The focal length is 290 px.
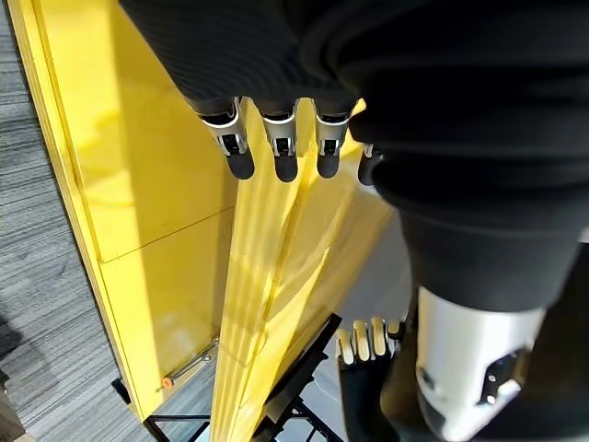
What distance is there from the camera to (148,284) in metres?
0.624

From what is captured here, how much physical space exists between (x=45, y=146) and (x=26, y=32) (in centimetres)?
29.0

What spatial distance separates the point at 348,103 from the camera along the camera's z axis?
0.320 feet

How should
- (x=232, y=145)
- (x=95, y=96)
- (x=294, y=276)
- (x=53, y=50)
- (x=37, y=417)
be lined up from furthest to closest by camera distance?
1. (x=37, y=417)
2. (x=95, y=96)
3. (x=53, y=50)
4. (x=294, y=276)
5. (x=232, y=145)

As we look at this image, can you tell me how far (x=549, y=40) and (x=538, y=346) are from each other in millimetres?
171

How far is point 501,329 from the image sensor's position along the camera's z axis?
70mm

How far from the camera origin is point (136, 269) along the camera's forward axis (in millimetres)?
575

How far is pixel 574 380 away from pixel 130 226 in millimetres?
577

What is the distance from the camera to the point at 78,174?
40.0 cm

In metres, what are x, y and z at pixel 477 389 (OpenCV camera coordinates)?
(0.052, 0.045, 0.085)

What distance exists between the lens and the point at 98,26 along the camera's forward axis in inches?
12.88

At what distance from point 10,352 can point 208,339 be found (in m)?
0.502

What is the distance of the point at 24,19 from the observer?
27.2 centimetres

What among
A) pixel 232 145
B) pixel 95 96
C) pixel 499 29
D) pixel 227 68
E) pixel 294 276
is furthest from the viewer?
pixel 95 96

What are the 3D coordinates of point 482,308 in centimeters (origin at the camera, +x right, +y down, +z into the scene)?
(4.2, 1.6, 6.6)

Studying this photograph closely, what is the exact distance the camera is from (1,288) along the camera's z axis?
1.879 ft

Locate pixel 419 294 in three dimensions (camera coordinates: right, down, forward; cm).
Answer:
(3.4, 1.6, 8.2)

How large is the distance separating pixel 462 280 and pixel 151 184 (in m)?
0.530

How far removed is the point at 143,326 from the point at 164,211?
31.9 cm

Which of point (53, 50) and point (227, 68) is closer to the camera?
point (227, 68)

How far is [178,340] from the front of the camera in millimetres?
852

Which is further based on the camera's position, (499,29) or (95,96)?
(95,96)
